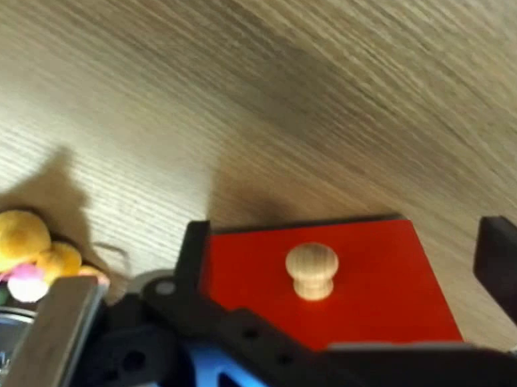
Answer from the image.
The round wooden knob has a width of 0.021 m.
